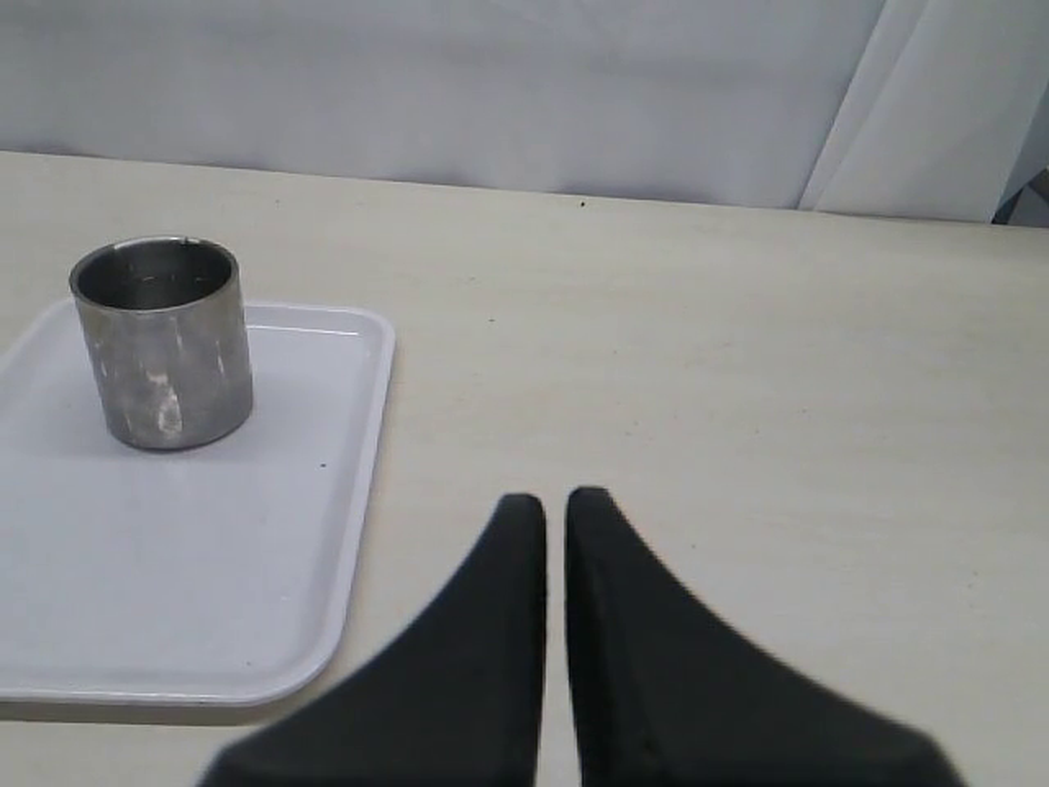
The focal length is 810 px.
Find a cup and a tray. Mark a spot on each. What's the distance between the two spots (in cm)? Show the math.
Cup: at (159, 343), depth ≈ 37.2 cm
Tray: at (163, 574), depth ≈ 34.0 cm
Offset across the image ≈ 9.8 cm
Depth offset = 37.2 - 34.0 = 3.2 cm
Total distance = sqrt(offset across the image^2 + depth offset^2) = sqrt(9.8^2 + 3.2^2) = 10.3 cm
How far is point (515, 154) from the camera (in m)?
0.700
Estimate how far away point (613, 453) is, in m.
0.435
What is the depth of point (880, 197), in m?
0.732
